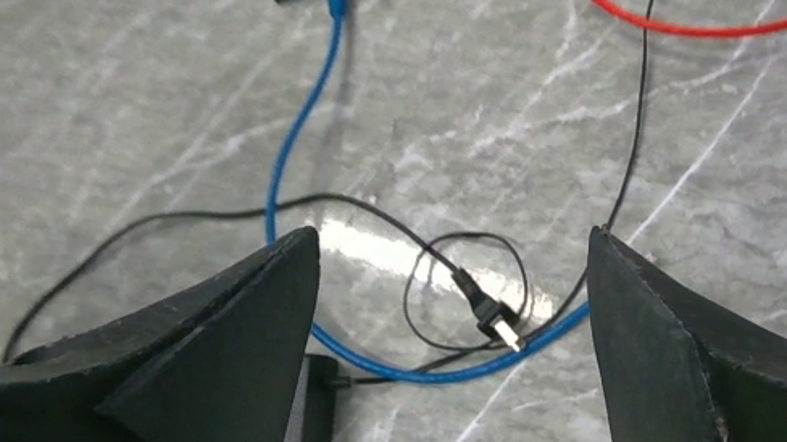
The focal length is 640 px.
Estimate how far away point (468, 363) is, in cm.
35.4
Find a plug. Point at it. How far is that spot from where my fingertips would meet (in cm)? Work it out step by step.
Where the fingertips would meet: pixel (449, 246), depth ≈ 14.9 cm
Plug: pixel (497, 320), depth ≈ 34.1 cm
Forward = object depth - fingertip depth = 34.1 - 14.9 = 19.2 cm
Right of the fingertips ≈ 1.9 cm
Down from the fingertips ≈ 6.3 cm
Straight-line distance = √(forward² + right² + down²) = √(19.2² + 1.9² + 6.3²) = 20.3 cm
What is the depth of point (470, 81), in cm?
42.6
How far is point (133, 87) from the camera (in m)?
0.497
